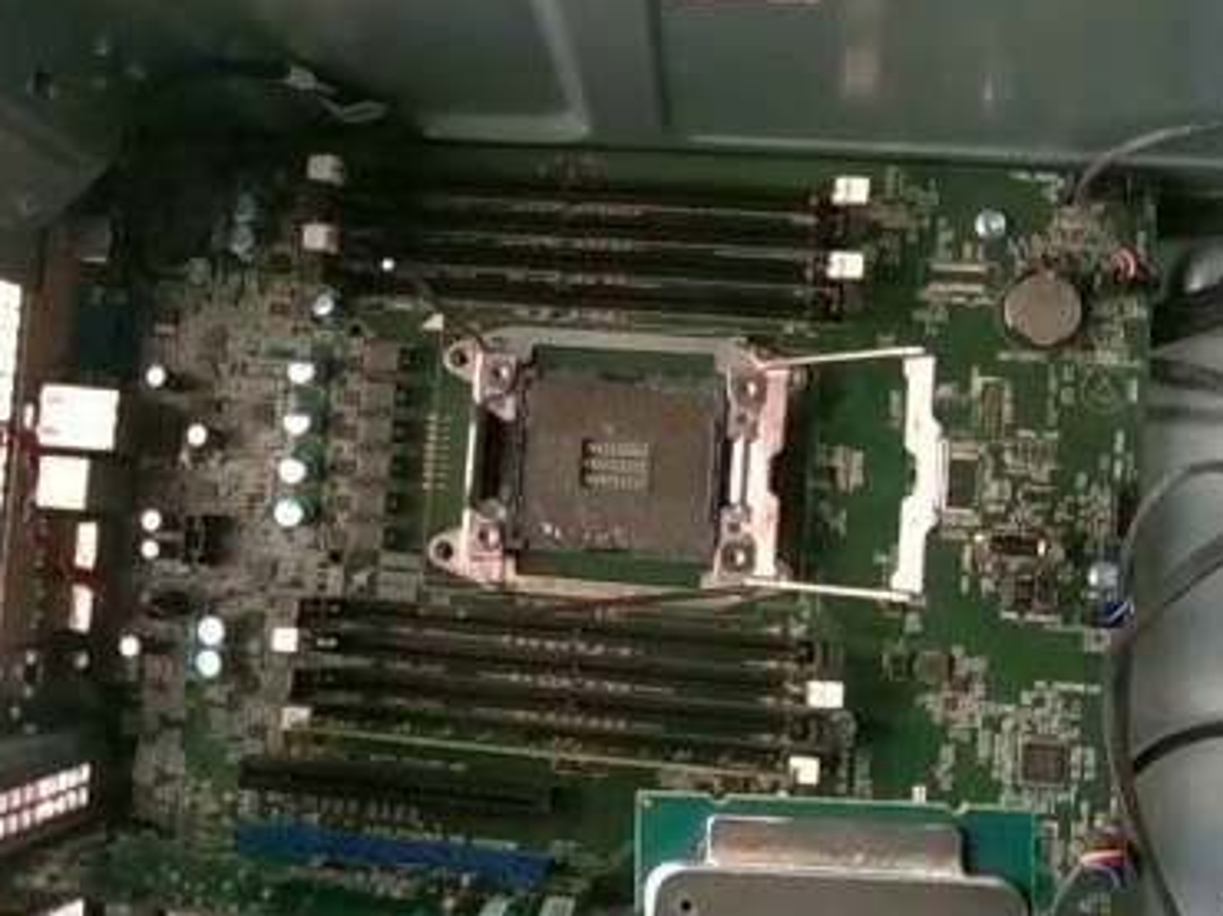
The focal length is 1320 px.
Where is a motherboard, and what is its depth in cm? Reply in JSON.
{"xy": [580, 477], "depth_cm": 36.9}
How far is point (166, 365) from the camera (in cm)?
38.9
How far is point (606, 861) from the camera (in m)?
0.365
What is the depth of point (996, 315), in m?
0.359
